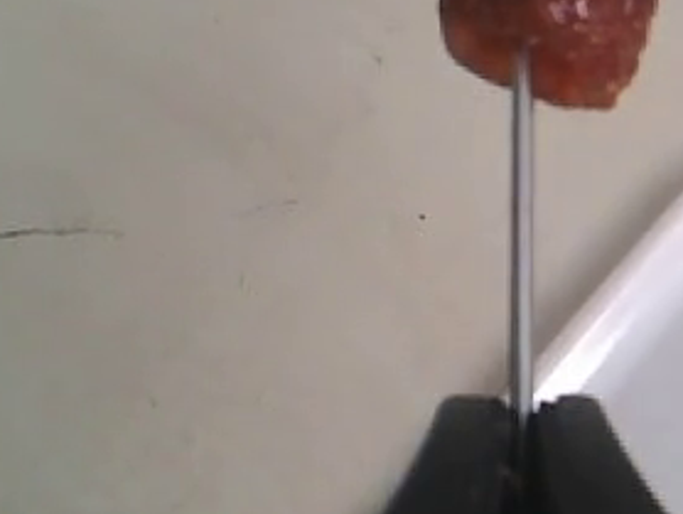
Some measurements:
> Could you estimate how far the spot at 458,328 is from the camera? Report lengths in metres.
0.352m
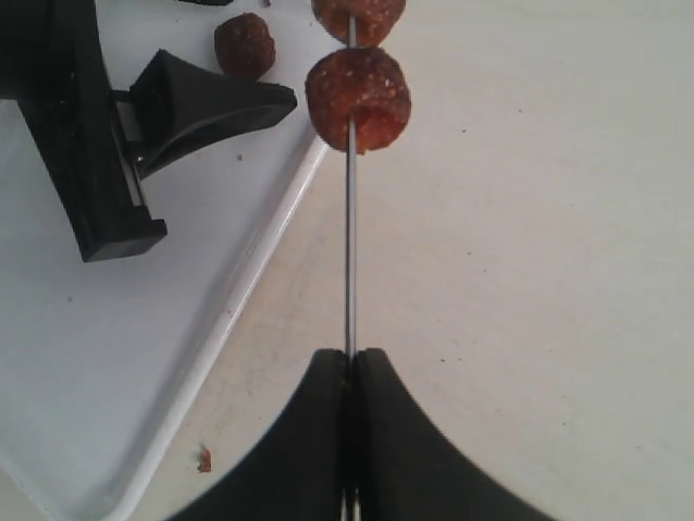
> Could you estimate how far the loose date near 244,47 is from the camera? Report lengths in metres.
0.220m
